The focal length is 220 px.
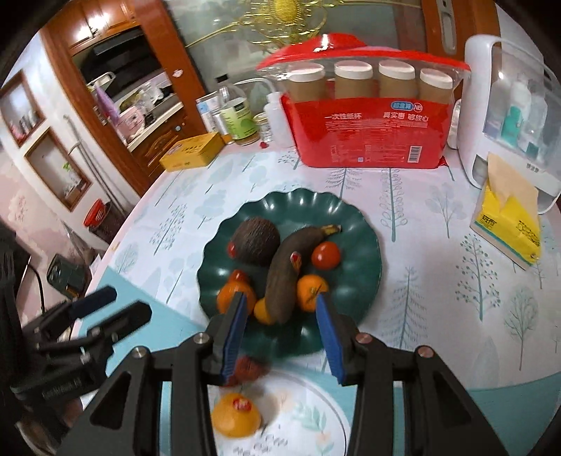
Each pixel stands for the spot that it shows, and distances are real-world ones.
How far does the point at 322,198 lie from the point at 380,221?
0.302 feet

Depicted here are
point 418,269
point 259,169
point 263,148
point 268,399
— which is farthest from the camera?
point 263,148

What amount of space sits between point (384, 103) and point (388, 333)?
0.299m

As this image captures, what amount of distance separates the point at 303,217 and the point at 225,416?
0.275 metres

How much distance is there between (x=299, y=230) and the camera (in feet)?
0.885

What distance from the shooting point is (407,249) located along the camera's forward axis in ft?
0.825

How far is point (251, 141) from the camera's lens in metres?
0.506

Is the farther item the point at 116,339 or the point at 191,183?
the point at 191,183

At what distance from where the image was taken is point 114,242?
1.482 feet

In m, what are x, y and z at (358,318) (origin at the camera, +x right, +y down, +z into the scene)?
(0.078, 0.079, 0.199)

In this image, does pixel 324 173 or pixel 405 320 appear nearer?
pixel 405 320

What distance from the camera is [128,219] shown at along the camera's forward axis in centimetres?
49.2

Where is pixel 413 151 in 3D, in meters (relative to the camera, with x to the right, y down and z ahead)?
(0.223, -0.153, 0.290)

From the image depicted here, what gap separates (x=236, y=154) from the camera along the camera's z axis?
497mm

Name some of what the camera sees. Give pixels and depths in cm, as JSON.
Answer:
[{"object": "banana", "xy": [288, 270], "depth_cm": 22.5}]

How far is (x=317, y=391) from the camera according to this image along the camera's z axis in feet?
0.616

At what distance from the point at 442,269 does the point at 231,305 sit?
26.2 cm

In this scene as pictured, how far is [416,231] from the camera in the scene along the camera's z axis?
0.261m
